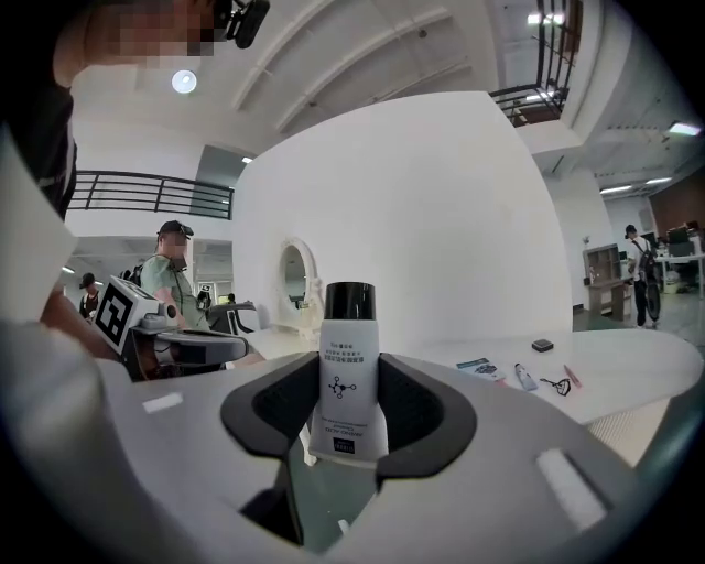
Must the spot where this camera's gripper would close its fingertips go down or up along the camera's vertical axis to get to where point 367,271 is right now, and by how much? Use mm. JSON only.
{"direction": "up", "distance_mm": 88}

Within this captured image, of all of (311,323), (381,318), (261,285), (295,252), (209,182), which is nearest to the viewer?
(381,318)

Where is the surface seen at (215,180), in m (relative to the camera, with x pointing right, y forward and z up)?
(-3.473, 3.166, 2.470)

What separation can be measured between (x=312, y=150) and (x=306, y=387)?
1794 millimetres

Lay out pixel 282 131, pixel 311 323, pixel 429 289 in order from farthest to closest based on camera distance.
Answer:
pixel 282 131
pixel 311 323
pixel 429 289

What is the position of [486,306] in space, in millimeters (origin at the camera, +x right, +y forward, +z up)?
(591, 614, -130)

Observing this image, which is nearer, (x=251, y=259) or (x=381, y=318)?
(x=381, y=318)

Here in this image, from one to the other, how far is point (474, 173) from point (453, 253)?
0.41 m

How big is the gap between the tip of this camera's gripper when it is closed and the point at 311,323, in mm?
1127

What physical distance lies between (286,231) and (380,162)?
3.508 feet

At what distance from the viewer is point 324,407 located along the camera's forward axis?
0.314 ft

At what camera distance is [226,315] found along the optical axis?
1.47m

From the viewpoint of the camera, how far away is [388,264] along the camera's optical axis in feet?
2.98

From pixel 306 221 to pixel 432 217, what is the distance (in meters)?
0.99

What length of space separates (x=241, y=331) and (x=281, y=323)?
0.60 m

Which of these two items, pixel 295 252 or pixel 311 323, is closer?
pixel 311 323

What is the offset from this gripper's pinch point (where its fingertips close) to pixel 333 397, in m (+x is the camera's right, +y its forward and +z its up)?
(-0.005, -0.012, -0.025)

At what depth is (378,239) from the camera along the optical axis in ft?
3.08

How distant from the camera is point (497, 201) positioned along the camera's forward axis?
1.855 ft

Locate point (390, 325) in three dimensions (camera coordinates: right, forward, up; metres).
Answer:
(0.215, 0.906, -0.272)

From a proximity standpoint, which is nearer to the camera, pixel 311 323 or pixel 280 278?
pixel 311 323

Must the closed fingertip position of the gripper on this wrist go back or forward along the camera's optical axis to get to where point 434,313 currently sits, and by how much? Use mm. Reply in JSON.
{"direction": "forward", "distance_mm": 652}

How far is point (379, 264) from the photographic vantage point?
94.1 cm

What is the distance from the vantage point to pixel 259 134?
3.78m

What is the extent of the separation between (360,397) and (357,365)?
0.074 ft

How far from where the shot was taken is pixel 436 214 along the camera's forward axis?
738mm

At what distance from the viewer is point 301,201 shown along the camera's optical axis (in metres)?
1.40
